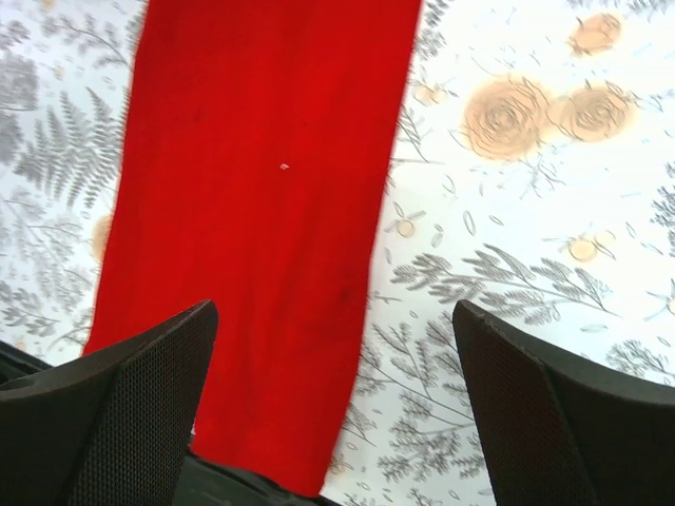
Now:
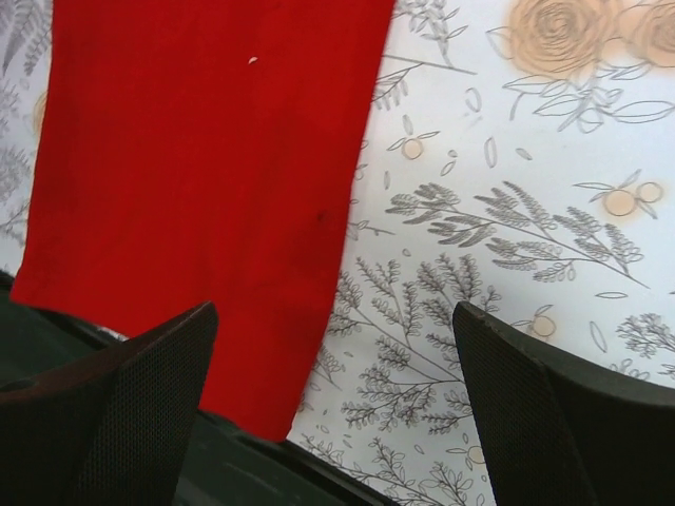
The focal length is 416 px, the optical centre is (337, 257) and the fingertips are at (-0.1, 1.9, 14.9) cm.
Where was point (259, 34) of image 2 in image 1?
[290, 145]
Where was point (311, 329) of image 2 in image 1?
[341, 392]
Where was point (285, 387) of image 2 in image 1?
[318, 445]
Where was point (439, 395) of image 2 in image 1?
[463, 440]
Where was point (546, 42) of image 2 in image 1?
[497, 133]
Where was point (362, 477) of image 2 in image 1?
out of view
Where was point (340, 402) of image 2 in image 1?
[375, 457]
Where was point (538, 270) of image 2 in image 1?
[527, 314]
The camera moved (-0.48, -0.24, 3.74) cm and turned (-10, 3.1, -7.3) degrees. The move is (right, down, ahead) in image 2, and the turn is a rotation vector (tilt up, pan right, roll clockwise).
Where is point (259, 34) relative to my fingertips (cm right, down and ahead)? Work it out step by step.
Match in image 1: (290, 145)
Lens distortion: too large to triangulate
Depth ≈ 20.9 cm
Right of the camera ≈ -4.0 cm
Down from the camera ≈ -11.4 cm
From the fingertips = (right, down, depth) - fingertips = (-4.0, -11.4, 20.9) - (-0.1, 1.9, 14.9) = (-3.9, -13.3, 6.0) cm
Would closing now pinch that exact spot? no
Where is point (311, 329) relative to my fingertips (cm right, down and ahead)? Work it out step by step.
Match in image 1: (341, 392)
Lens distortion: small
Corrected for the turn = (341, 392) rotated by (10, -3.1, 7.3) degrees = (307, 314)
Disparity in y = 314 - 329 = -15 px
Pixels from centre = 314 - 257 = 57 px
Depth = (focal length · move down - pixels from centre · move ahead) / disparity = (416 · (-0.24) - 57 · 3.74) / (-15) = (-99.84 - 213.18) / (-15) = -313.02 / (-15) = 20.9 cm
Right of the camera = (x - centre x) · depth / focal length = (311 - 337) · 20.9 / 416 = -1.3 cm
Down from the camera = (y - centre y) · depth / focal length = (329 - 257) · 20.9 / 416 = 3.6 cm
From the fingertips = (right, down, depth) - fingertips = (-1.3, 3.6, 20.9) - (-0.1, 1.9, 14.9) = (-1.2, 1.7, 6.0) cm
Would closing now pinch that exact spot? no
